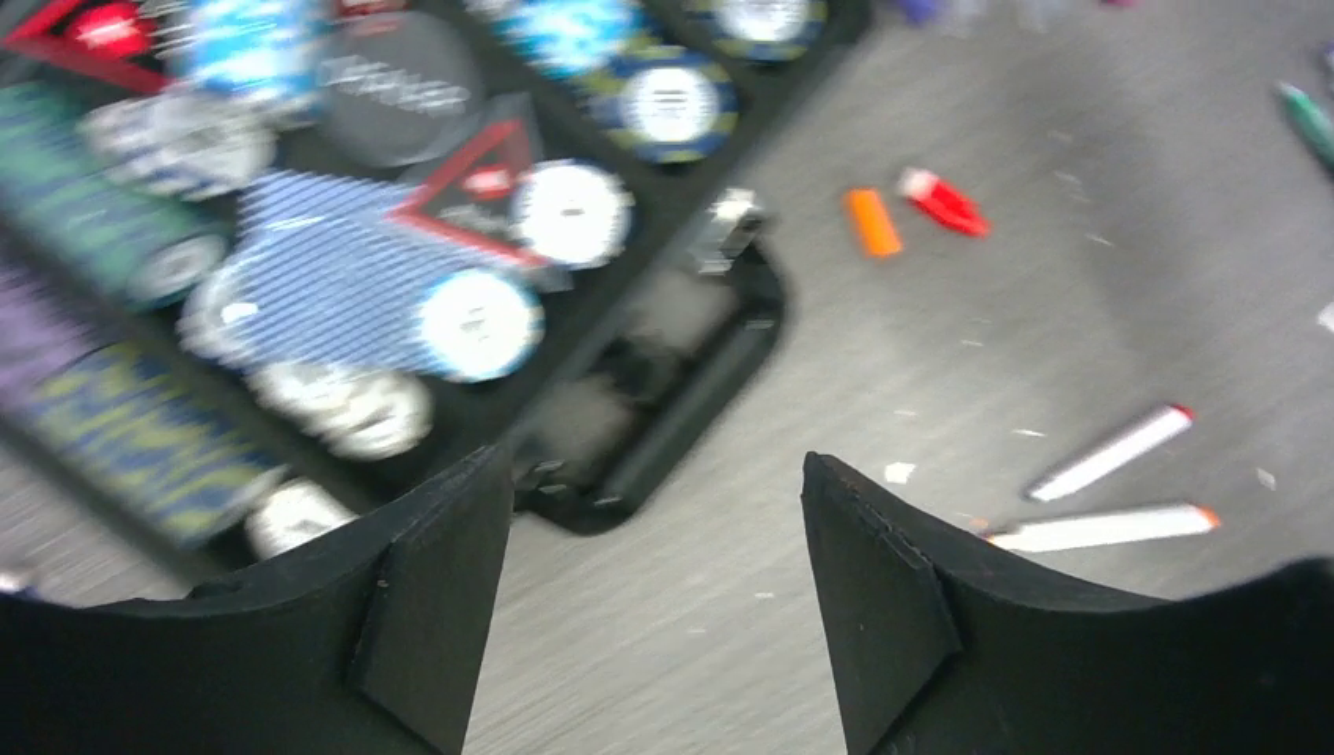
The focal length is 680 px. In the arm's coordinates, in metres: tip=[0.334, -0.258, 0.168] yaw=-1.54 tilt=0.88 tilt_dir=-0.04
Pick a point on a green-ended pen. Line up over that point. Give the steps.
Green-ended pen: pixel (1298, 103)
Going straight down, the gripper lands at: (631, 427)
Error right in the image ~ 0.311 m
Error up in the image ~ 0.151 m
Image right, in the arm's axes = (cos(yaw), sin(yaw)) = (cos(-1.54), sin(-1.54)) = (0.031, -1.000)
Image up, in the arm's axes = (-sin(yaw), cos(yaw)) = (1.000, 0.031)
Move = error right * image right + error up * image up = 0.311 * (0.031, -1.000) + 0.151 * (1.000, 0.031) = (0.161, -0.306) m
Goal = tip + move = (0.334, -0.258) + (0.161, -0.306) = (0.495, -0.564) m
Length of the move = sqrt(0.161**2 + (-0.306)**2) = 0.346 m
Lined up to begin with (within 0.02 m)? 0.346 >= 0.02, so no
